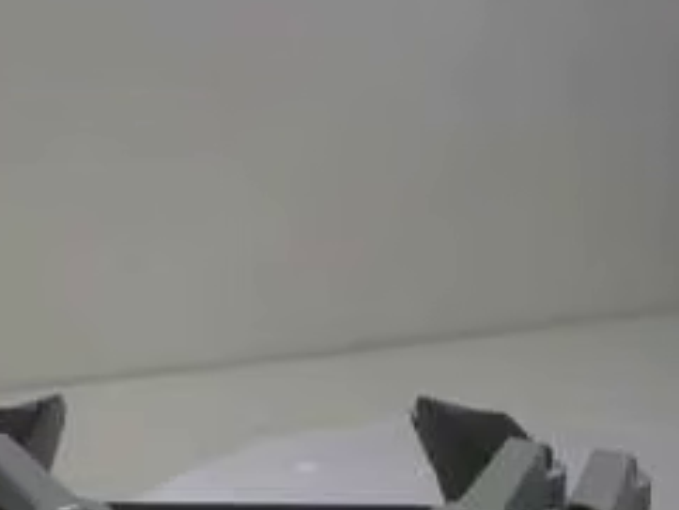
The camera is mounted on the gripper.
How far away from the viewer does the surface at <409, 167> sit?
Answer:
Maybe 67.2 centimetres.
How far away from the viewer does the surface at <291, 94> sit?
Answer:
Maybe 64.0 centimetres.
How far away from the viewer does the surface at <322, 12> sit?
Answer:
Maybe 63.0 centimetres.
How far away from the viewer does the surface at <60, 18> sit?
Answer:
Maybe 61.2 centimetres.
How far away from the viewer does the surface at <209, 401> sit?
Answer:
Maybe 63.3 centimetres.
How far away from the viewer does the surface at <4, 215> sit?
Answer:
Maybe 64.1 centimetres.
